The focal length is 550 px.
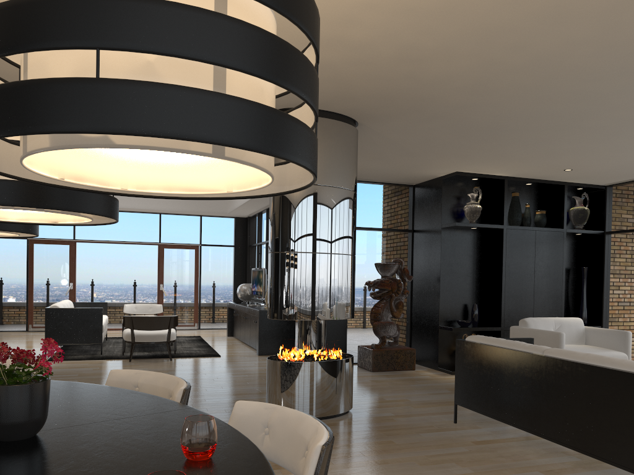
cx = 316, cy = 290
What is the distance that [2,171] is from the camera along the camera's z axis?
920mm

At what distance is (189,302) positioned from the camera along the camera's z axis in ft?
42.5

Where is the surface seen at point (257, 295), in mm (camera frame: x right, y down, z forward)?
(-1130, 116, 10336)

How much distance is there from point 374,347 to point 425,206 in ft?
7.34

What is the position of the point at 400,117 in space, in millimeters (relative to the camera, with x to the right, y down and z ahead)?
(756, -1563, 4963)

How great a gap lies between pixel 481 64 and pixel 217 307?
34.0 ft

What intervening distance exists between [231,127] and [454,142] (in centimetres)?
552

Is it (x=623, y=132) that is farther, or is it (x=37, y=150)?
(x=623, y=132)

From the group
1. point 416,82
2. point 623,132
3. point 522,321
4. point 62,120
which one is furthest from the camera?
point 522,321

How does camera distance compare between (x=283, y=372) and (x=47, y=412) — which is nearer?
(x=47, y=412)

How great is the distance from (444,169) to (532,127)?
2.02m

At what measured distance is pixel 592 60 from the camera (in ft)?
11.8

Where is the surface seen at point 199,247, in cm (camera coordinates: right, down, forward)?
(-281, -102, 1308)

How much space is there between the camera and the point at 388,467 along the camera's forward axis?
3670 mm

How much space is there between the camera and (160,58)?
713mm

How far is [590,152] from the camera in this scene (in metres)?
6.13

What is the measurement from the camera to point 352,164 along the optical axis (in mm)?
5026

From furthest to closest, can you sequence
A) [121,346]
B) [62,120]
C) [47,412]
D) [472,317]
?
[121,346] > [472,317] > [47,412] > [62,120]

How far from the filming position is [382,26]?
10.4 feet

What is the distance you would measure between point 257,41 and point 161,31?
0.13m

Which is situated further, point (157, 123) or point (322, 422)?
point (322, 422)

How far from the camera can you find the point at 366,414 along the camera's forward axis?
512cm

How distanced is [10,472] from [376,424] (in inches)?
146
